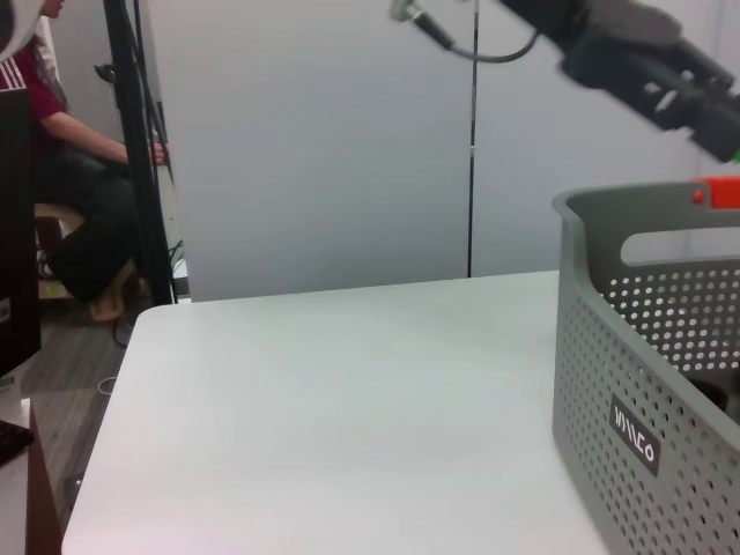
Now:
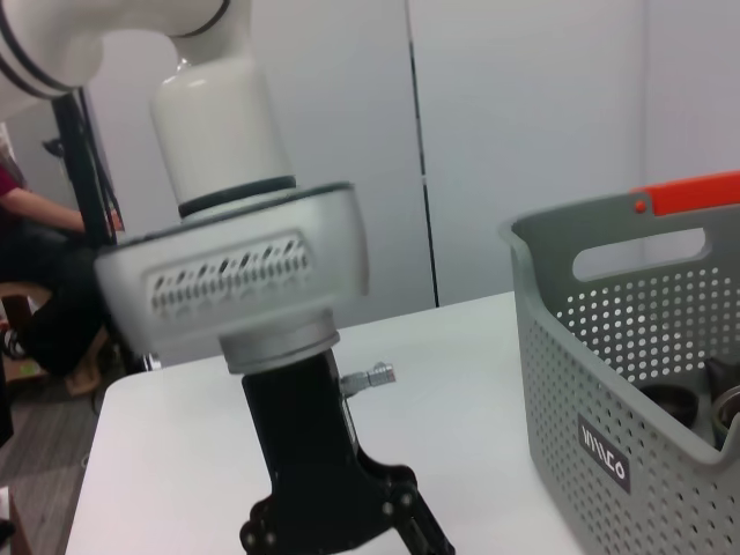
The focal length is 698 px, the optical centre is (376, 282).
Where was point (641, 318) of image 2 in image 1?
[681, 310]
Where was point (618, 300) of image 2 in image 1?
[661, 289]
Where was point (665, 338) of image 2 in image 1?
[703, 333]
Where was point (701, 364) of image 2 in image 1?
[734, 364]
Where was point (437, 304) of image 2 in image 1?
[469, 274]
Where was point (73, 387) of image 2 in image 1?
[96, 314]
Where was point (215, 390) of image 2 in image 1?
[244, 330]
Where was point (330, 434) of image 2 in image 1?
moved
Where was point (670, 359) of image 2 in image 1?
[704, 354]
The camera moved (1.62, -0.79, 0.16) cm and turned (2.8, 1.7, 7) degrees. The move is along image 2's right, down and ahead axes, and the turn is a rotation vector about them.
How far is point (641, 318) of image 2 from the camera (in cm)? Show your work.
Same point in image 1: (681, 310)
Lens distortion: small
With the camera's turn undone = (681, 310) rotated by (-2.8, -1.7, -7) degrees = (660, 308)
Shift in x = 660 - 641 = 19 px
Pixels from centre = 660 - 376 = 284 px
Depth = (focal length · move right - pixels from centre · move ahead) / shift = (698 · 1.62 - 284 · 0.16) / 19 = (1130.76 - 45.44) / 19 = 1085.32 / 19 = 57.1 cm
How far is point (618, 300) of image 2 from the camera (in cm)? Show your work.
Same point in image 1: (661, 289)
Lens distortion: small
With the camera's turn undone = (661, 289) rotated by (-2.8, -1.7, -7) degrees = (638, 290)
Shift in x = 638 - 618 = 20 px
Pixels from centre = 638 - 376 = 262 px
Depth = (focal length · move right - pixels from centre · move ahead) / shift = (698 · 1.62 - 262 · 0.16) / 20 = (1130.76 - 41.92) / 20 = 1088.84 / 20 = 54.4 cm
